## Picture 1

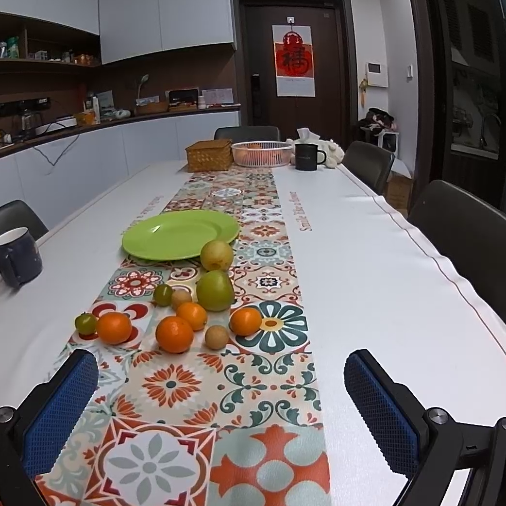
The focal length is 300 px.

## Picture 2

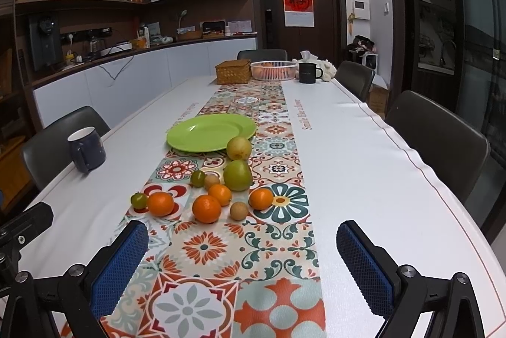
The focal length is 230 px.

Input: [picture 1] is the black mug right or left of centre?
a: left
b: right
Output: a
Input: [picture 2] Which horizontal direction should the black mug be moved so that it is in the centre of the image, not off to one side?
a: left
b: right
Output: b
